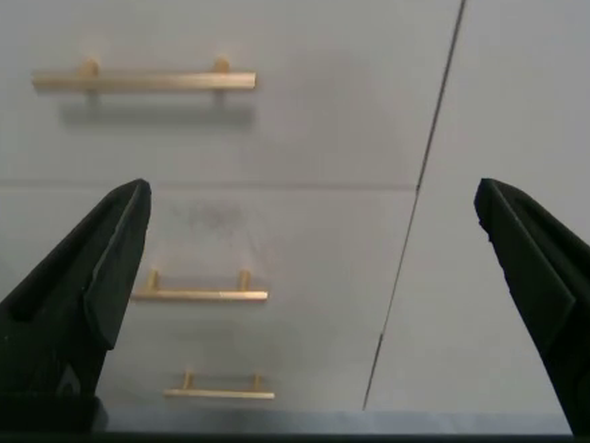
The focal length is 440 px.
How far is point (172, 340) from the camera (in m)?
0.545
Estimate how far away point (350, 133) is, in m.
0.329
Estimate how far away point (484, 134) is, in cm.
33.2
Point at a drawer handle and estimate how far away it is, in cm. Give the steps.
Position in the image: (90, 81)
Edge pixels: (32, 76), (255, 74)
Size in the image = √((255 − 32)² + (76 − 74)²) = 223 px
Physical size ≈ 13.7 cm
Distance = focal length × physical size ÷ size in the image = 440 × 13.7 ÷ 223 = 27.0 cm
